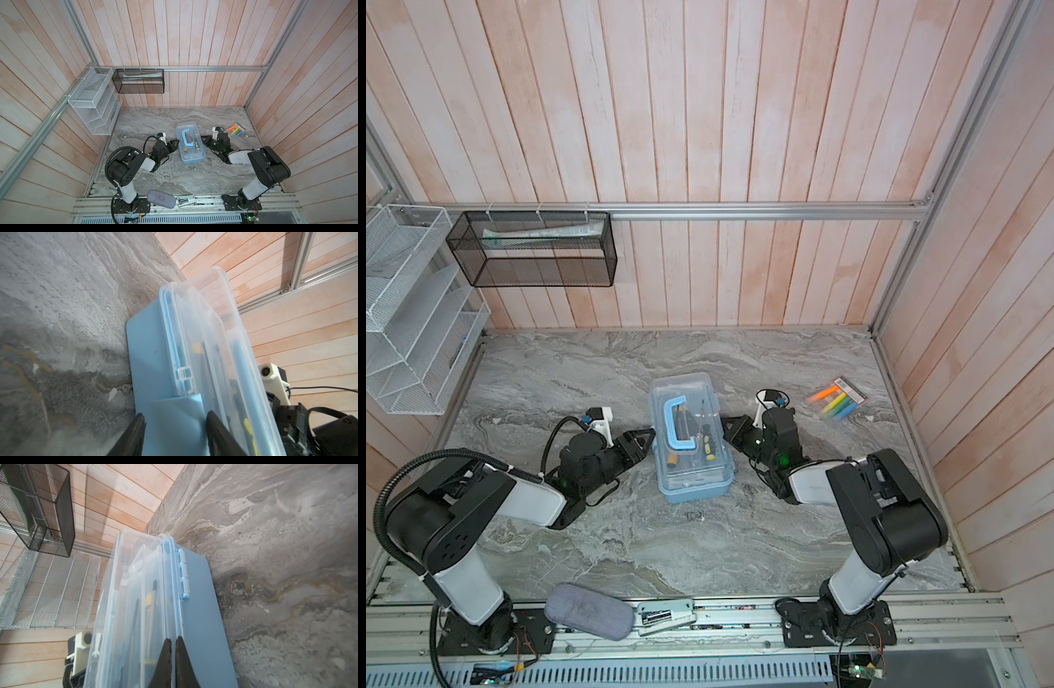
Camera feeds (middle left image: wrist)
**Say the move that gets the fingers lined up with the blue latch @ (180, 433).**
right 0.4 cm / down 0.7 cm

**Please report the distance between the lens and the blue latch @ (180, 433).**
roughly 9.3 cm

